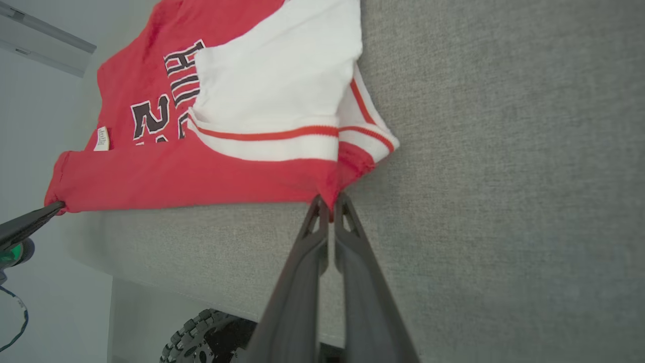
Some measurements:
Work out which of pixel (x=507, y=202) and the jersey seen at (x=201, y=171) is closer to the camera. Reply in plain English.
Pixel (x=507, y=202) is nearer.
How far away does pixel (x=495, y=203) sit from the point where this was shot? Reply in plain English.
The camera is 0.110 m from pixel (x=495, y=203).
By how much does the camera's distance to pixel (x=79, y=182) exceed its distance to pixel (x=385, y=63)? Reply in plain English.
Around 0.157 m, I think.
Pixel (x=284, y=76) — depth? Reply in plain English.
It's about 0.153 m away.
